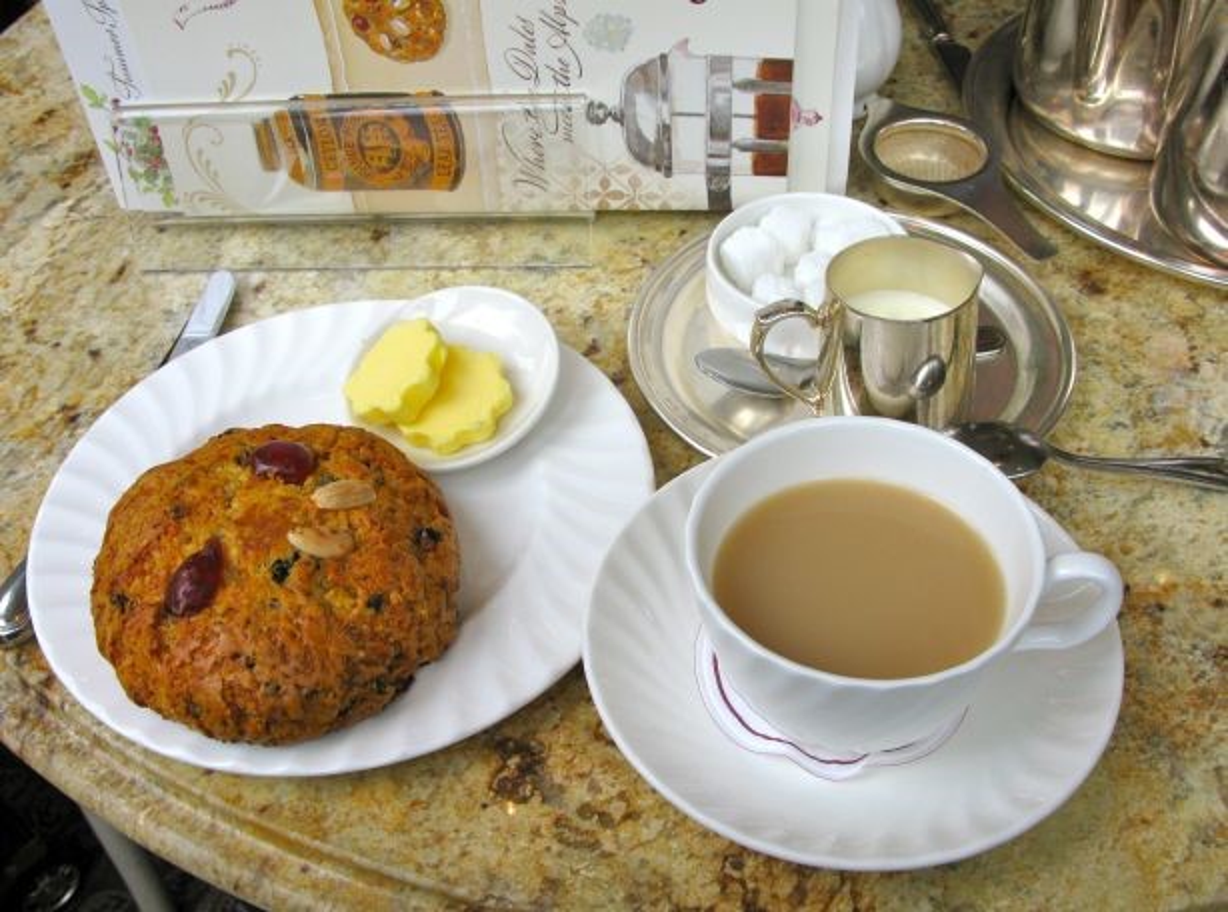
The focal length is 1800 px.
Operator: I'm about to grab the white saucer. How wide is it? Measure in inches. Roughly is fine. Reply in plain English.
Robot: Roughly 5 inches.
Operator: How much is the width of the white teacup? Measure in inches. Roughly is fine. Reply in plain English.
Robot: The white teacup: about 3 inches.
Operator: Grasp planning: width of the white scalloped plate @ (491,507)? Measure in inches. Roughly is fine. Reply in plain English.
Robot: It measures about 7 inches.
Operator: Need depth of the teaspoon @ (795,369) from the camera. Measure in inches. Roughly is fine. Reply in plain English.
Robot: That's 23 inches.
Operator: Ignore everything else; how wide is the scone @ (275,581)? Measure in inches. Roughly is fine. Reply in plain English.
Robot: Close to 4 inches.
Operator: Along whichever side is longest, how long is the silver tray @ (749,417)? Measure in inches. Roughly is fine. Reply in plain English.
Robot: Probably 6 inches.
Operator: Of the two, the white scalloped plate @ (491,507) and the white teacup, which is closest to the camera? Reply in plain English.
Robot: The white teacup is nearer the lens.
